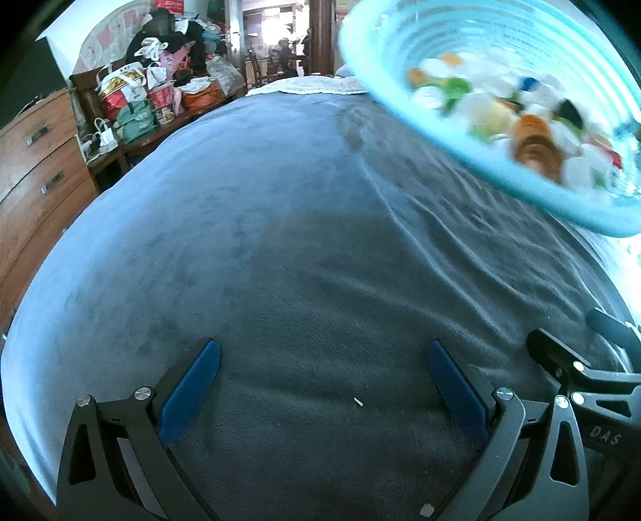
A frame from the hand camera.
Operator: Locate a grey-blue blanket with one point.
Robot: <280, 240>
Operator: Estimate depth: the white cloth at <308, 84>.
Robot: About 72.2 centimetres
Operator: Does the small pale scrap at <357, 401> lie beyond 18 centimetres of the camera? (yes/no)
Robot: No
